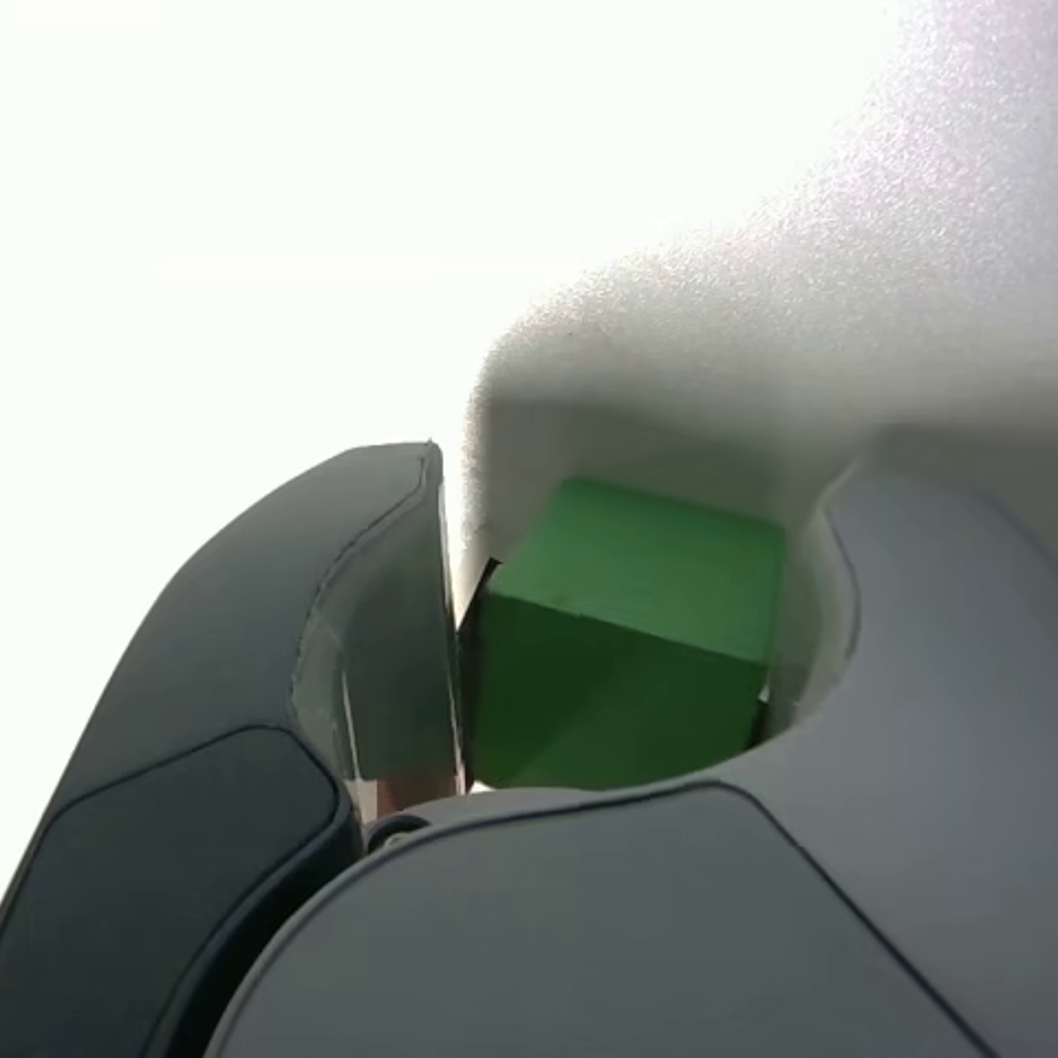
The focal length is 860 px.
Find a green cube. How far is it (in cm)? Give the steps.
Pixel: (629, 631)
Edges: (477, 623), (765, 670)
Span in pixels = √((765 - 477)² + (670 - 623)²) = 292 px
Physical span ≈ 3.9 cm
Distance from the camera = focal length × physical span / span in pixels = 860 × 3.9 / 292 = 11.5 cm
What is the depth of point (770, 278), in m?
0.127
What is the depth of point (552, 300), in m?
0.142
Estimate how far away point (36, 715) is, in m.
0.273
